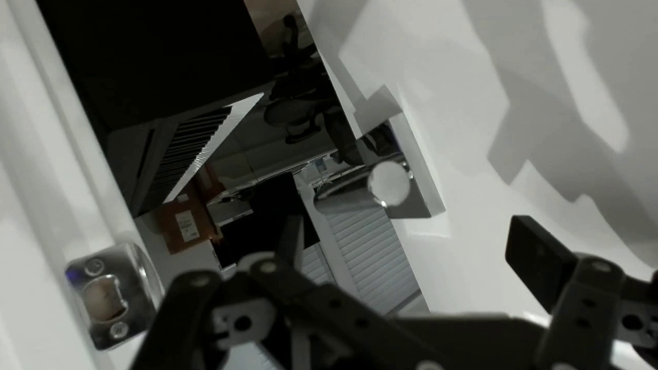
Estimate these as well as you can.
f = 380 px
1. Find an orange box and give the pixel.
(187, 226)
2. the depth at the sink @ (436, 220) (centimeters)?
Not in view.
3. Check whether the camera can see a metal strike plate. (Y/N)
Y.
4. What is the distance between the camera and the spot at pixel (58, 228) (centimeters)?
22.3 centimeters.
